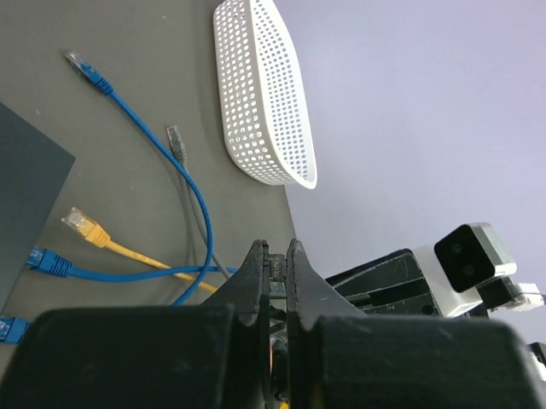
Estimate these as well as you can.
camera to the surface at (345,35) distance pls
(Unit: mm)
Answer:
695 millimetres
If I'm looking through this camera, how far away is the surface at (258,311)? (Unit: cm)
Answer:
7.3 centimetres
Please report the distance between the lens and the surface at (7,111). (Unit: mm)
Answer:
201 millimetres
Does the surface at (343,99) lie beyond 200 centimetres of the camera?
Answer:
No
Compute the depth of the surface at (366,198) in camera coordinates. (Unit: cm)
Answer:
70.9 centimetres
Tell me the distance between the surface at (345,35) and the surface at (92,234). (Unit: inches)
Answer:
25.7 inches
